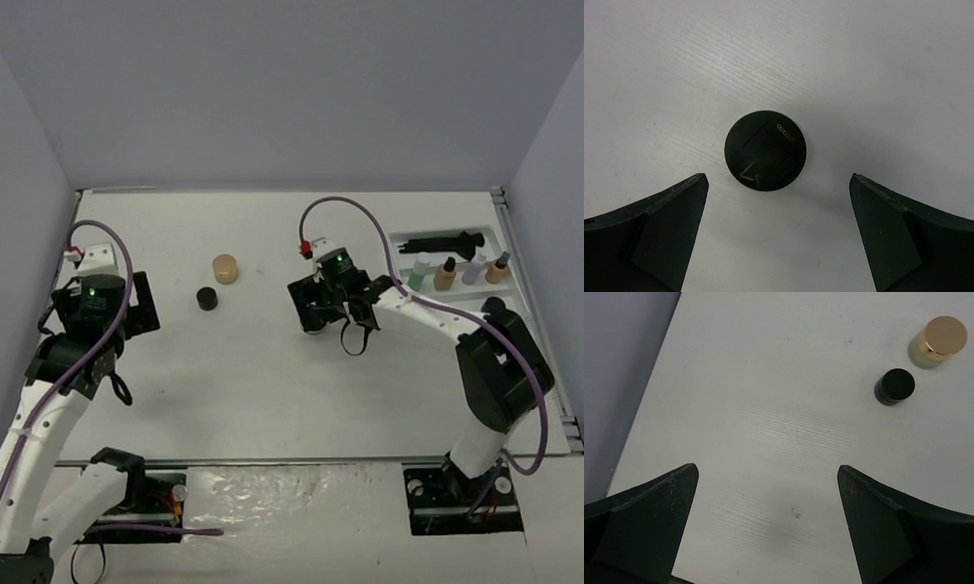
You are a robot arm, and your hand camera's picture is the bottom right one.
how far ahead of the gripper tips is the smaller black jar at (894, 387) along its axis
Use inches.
Approx. 7.1 in.
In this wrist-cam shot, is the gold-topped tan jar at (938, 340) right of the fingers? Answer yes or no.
Yes.
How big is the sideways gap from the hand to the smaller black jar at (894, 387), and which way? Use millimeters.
Estimate: 163 mm to the right.
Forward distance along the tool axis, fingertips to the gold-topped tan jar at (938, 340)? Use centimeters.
Still 21.8 cm.
